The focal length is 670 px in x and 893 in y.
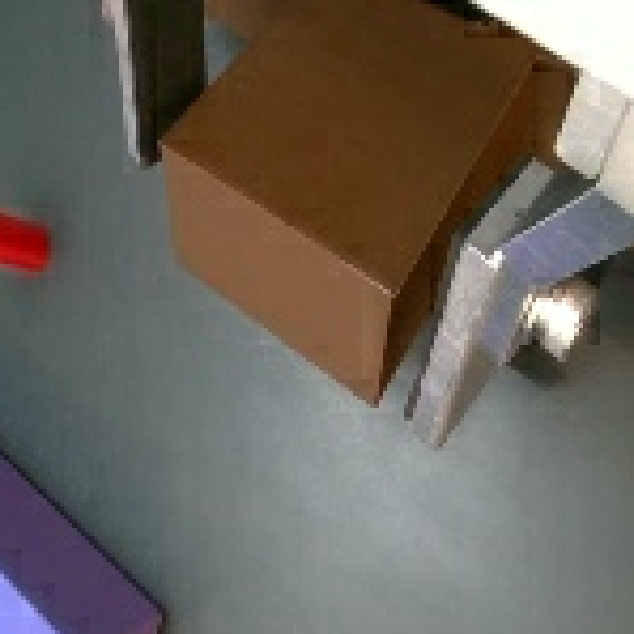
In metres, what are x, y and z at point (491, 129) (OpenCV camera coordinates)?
(0.039, -0.031, 0.158)

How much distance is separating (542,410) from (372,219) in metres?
0.098

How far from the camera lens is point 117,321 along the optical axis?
262 millimetres

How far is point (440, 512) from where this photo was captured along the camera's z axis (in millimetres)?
219

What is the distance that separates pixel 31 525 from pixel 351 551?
0.120 metres

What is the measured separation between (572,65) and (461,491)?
10.1cm

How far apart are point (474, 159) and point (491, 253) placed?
42 millimetres

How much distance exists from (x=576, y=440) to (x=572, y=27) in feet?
0.509

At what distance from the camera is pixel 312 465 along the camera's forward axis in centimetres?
23.3

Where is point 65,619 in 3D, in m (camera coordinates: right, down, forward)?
(-0.082, 0.074, 0.206)

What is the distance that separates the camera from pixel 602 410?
0.208 m

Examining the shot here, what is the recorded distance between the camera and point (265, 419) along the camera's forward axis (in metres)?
0.240

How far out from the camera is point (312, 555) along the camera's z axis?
231mm

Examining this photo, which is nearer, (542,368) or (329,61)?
(329,61)

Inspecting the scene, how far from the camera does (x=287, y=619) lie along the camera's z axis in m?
0.232

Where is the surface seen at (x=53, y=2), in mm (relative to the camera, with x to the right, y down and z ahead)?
(-113, -101, 281)

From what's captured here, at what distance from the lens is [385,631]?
222 mm

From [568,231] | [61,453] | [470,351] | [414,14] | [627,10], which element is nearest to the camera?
[627,10]

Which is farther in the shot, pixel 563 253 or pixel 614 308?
pixel 614 308

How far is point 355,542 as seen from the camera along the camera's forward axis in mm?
227

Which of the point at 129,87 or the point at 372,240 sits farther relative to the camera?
the point at 129,87

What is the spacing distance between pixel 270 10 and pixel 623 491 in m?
0.152

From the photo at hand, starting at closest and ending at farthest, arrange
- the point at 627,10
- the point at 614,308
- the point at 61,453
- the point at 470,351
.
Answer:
the point at 627,10 < the point at 470,351 < the point at 614,308 < the point at 61,453
